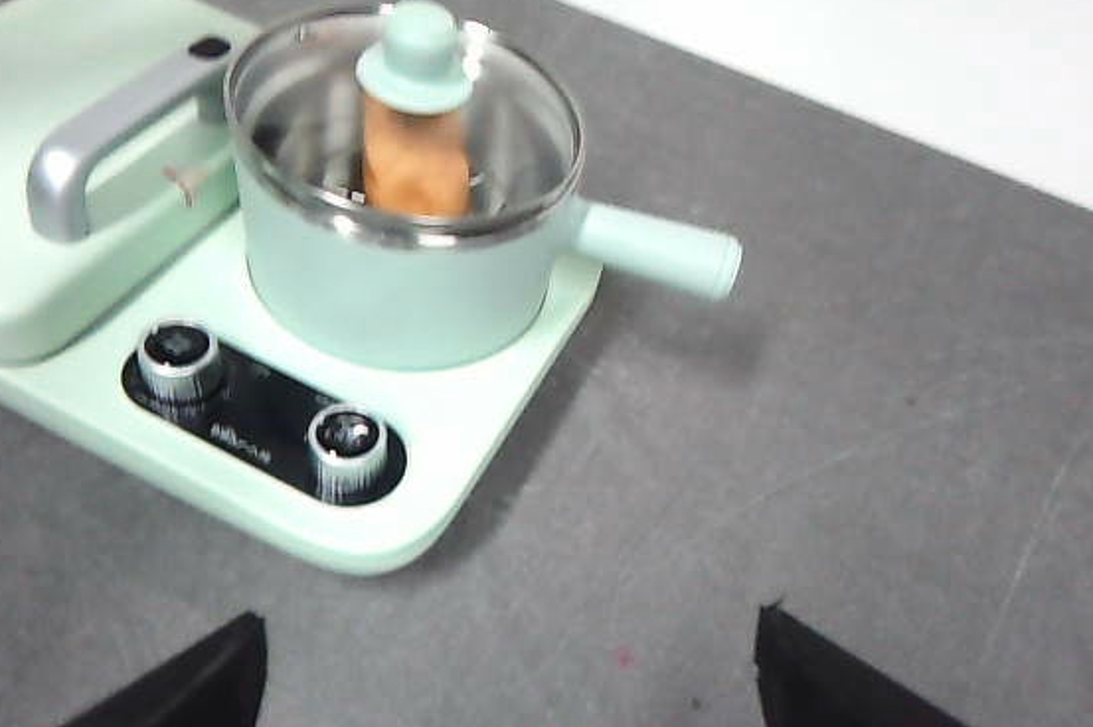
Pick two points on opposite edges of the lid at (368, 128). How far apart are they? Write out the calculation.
Actual size ≈ 14.9 cm
Opposite edges: (239, 146), (570, 102)
Apparent size = √((570 - 239)² + (146 - 102)²) = 334 px
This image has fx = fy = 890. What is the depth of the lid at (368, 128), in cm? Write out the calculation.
Distance = focal length · actual size / apparent size = 890 · 14.9 / 334 = 39.7 cm
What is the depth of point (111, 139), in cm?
38.2
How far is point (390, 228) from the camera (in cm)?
35.7
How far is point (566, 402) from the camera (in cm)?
49.9
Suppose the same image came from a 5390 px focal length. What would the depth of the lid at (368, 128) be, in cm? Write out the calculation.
Distance = focal length · actual size / apparent size = 5390 · 14.9 / 334 = 240.5 cm
